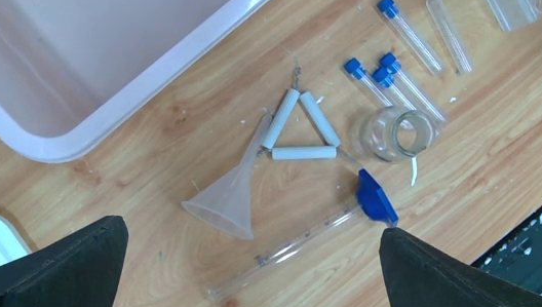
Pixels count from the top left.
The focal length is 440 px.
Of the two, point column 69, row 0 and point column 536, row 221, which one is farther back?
The farther one is point column 536, row 221.
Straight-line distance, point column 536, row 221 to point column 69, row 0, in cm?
I get 47 centimetres.
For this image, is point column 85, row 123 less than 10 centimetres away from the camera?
Nope
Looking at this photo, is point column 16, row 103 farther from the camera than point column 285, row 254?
Nope
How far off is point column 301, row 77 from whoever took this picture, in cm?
Approximately 39 centimetres.
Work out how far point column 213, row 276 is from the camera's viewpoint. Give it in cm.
Depth: 38 centimetres.
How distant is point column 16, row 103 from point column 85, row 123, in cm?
That's roughly 5 centimetres.
